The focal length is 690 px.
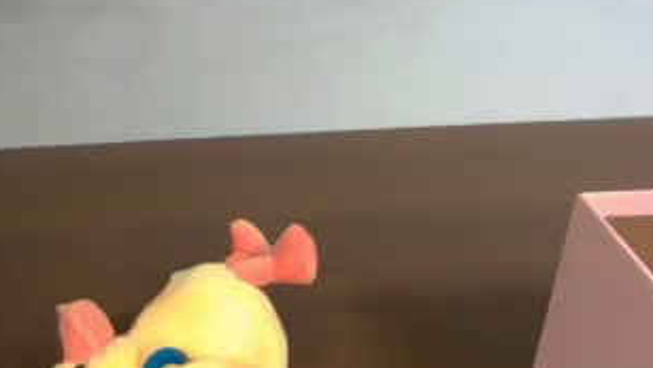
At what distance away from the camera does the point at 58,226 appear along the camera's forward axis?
0.48 m

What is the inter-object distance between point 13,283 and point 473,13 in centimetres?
43.0

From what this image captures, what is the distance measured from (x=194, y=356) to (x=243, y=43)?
14.25 inches

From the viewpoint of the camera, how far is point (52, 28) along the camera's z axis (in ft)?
1.87

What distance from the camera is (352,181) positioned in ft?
1.81

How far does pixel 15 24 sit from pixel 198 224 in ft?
0.80

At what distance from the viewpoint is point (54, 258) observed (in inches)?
17.55

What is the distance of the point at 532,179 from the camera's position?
0.56 meters

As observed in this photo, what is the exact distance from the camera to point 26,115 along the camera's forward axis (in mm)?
598

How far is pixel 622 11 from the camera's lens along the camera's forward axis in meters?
0.64

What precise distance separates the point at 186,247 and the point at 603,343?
0.885 feet

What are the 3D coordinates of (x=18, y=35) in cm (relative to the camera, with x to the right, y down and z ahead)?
(-25.8, -12.4, 56.9)

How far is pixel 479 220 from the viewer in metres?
0.50

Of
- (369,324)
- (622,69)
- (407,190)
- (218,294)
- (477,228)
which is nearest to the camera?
(218,294)

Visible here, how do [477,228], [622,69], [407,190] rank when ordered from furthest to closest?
[622,69], [407,190], [477,228]

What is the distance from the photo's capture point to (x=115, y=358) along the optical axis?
0.29m

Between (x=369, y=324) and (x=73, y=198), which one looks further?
(x=73, y=198)

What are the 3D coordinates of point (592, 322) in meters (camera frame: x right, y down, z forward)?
(0.112, 0.059, 0.300)

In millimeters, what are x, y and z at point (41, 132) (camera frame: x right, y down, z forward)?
(-256, -46, 606)

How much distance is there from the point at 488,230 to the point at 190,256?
0.672ft

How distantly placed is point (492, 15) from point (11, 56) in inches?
16.15

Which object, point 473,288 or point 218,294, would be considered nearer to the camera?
point 218,294
